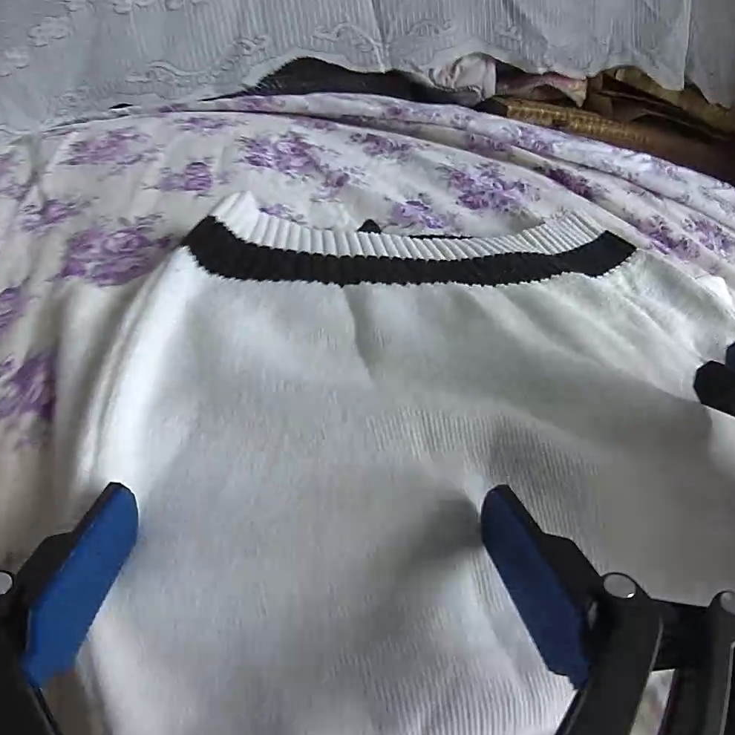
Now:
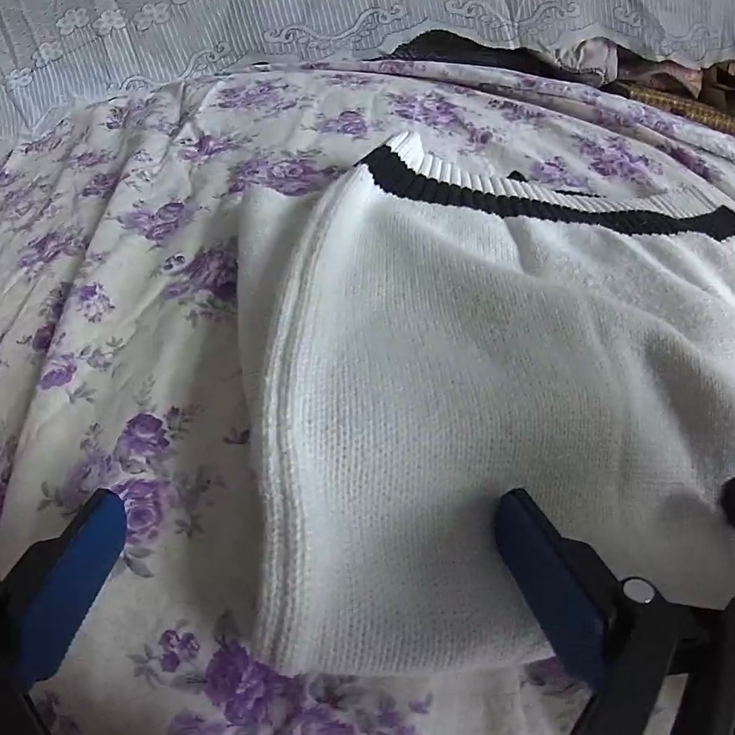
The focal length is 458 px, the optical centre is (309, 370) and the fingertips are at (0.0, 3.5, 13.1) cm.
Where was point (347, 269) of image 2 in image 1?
[153, 391]
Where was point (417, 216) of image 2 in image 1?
[242, 301]
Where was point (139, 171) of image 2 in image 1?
out of view
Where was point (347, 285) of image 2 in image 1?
[151, 415]
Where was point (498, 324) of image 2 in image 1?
[310, 452]
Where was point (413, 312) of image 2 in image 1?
[216, 447]
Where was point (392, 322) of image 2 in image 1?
[195, 460]
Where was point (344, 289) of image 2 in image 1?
[148, 422]
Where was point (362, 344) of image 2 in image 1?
[165, 489]
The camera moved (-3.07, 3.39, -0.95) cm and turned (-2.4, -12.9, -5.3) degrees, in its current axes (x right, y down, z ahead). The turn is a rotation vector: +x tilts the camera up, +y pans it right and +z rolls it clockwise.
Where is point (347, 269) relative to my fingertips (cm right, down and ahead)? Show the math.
Match in image 1: (153, 391)
Lens distortion: small
Without the rotation = (153, 391) rotated by (2.4, 12.9, 5.3) degrees = (261, 362)
Shift in y = 362 - 269 = 93 px
Pixels from centre = 362 - 370 = -8 px
Depth = (focal length × move down - pixels from centre × move ahead) / shift = (458 × 3.39 - (-8) × (-0.95)) / 93 = (1552.62 - 7.6) / 93 = 1545.02 / 93 = 16.6 cm
Right of the camera = (x - centre x) × depth / focal length = (347 - 309) × 16.6 / 458 = 1.4 cm
Down from the camera = (y - centre y) × depth / focal length = (269 - 370) × 16.6 / 458 = -3.7 cm
From the fingertips = (right, down, depth) - fingertips = (1.4, -3.7, 16.6) - (0.0, 3.5, 13.1) = (1.4, -7.2, 3.5) cm
If I closed now, would that point be between the fingertips? no
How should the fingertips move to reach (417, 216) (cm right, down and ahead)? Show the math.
Match in image 1: (242, 301)
Lens distortion: too large to triangulate
Depth ≈ 19.2 cm
Right of the camera ≈ 4.8 cm
Down from the camera ≈ -6.9 cm
From the fingertips = (right, down, depth) - fingertips = (4.8, -6.9, 19.2) - (0.0, 3.5, 13.1) = (4.8, -10.4, 6.1) cm
If I closed now, would that point be between the fingertips? no
